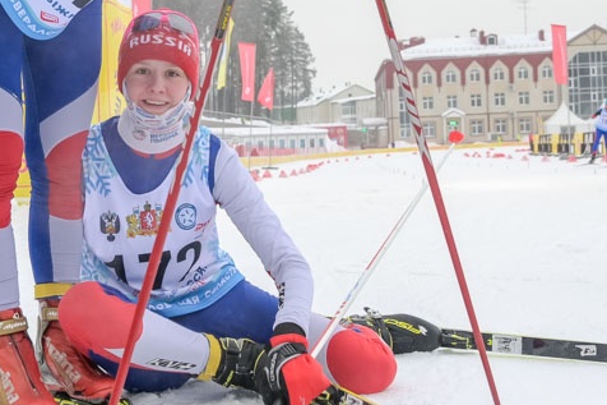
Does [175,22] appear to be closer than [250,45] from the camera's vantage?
Yes

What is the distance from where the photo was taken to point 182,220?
2230 millimetres

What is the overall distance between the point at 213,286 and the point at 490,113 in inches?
2217

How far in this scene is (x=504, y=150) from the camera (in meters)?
39.5

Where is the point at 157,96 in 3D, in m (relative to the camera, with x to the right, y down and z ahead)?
(-0.46, -0.33, 2.18)

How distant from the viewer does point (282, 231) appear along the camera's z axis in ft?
7.55

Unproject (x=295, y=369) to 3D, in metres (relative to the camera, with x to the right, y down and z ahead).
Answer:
(-0.02, 0.42, 1.84)

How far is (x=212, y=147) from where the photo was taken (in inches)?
91.3

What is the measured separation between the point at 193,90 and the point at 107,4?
5.96m

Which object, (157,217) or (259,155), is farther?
(259,155)

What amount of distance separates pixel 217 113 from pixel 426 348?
1474 cm

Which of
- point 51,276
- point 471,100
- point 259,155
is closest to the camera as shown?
point 51,276

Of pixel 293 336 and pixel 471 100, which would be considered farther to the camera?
pixel 471 100

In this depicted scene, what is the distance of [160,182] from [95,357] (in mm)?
565

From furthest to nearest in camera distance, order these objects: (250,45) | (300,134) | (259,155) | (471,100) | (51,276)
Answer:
1. (471,100)
2. (300,134)
3. (259,155)
4. (250,45)
5. (51,276)

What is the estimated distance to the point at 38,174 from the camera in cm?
226

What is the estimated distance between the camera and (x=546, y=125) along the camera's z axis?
35112 millimetres

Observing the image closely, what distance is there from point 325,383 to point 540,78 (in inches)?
2252

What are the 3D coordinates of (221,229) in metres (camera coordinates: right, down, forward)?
(-0.85, 0.27, 7.23)

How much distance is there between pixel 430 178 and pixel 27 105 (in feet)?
4.38

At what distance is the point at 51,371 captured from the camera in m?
2.19

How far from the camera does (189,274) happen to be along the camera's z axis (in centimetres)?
228

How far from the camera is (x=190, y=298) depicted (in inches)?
88.7
